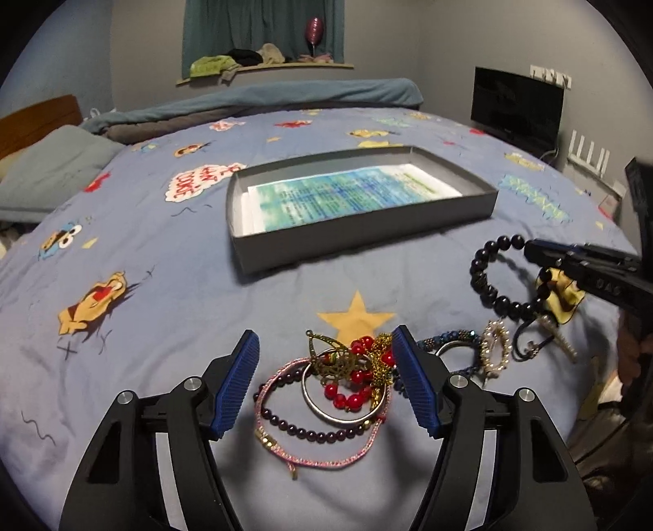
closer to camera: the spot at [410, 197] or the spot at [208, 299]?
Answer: spot at [208, 299]
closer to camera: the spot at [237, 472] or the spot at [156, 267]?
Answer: spot at [237, 472]
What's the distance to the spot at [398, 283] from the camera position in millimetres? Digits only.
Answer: 190
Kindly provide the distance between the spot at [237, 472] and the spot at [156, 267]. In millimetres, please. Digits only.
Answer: 205
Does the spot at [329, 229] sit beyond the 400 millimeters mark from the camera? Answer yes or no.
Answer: no
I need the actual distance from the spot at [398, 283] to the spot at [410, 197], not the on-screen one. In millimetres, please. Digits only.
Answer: 159
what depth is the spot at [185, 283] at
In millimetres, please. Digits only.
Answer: 198
